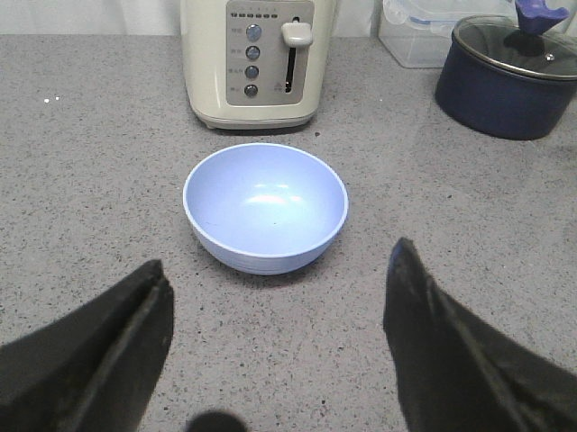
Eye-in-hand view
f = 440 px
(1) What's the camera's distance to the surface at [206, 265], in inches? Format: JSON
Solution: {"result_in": 14.5}
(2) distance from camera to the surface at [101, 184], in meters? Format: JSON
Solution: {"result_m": 0.427}
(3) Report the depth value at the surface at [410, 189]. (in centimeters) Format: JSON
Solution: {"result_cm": 46.5}
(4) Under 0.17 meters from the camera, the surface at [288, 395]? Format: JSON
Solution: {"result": false}
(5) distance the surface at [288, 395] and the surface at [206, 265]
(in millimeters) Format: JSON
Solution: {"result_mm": 124}
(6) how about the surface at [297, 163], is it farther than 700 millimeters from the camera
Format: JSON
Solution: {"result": false}
